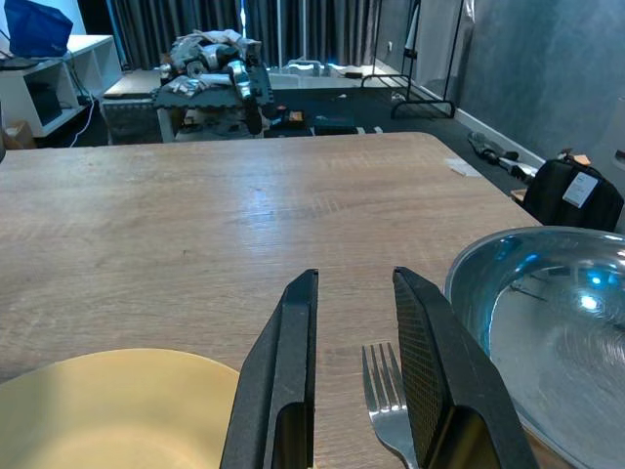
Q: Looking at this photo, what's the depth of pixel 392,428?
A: 195 millimeters
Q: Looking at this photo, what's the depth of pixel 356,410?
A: 206 millimeters
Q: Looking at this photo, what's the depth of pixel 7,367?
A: 229 millimeters
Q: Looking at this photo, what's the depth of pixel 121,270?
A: 308 millimeters
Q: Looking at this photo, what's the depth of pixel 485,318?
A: 214 millimeters
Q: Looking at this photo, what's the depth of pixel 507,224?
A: 377 millimeters
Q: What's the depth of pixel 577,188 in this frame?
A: 1179 millimeters
